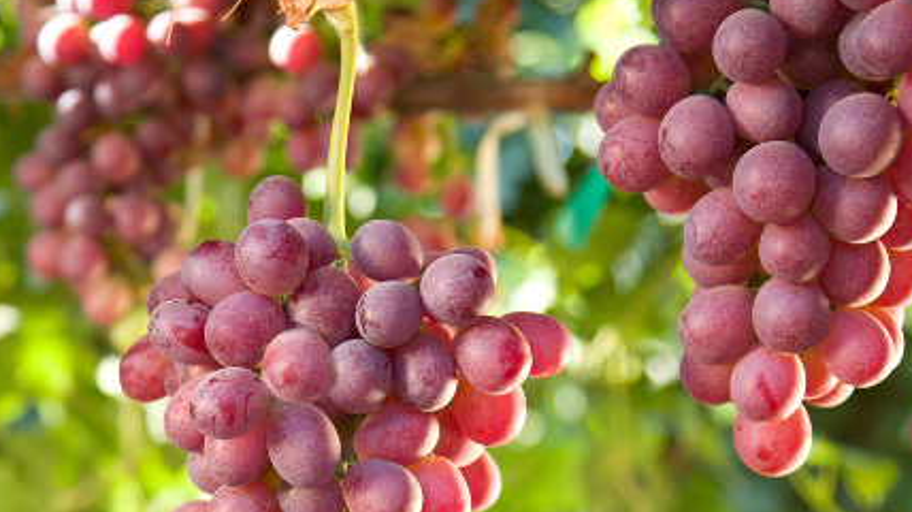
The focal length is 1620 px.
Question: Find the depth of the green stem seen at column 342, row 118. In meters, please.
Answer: The green stem seen at column 342, row 118 sits about 0.471 m away.

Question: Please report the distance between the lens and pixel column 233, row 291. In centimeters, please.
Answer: I'd estimate 46.7 cm.

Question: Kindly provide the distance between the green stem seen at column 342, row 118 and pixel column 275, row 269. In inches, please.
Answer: roughly 2.1 in

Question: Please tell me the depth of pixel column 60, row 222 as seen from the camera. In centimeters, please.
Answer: About 83.0 cm from the camera.

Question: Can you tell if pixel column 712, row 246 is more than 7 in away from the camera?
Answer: Yep.

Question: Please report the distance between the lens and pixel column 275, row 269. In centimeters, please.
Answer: Pixel column 275, row 269 sits about 44.9 cm away.

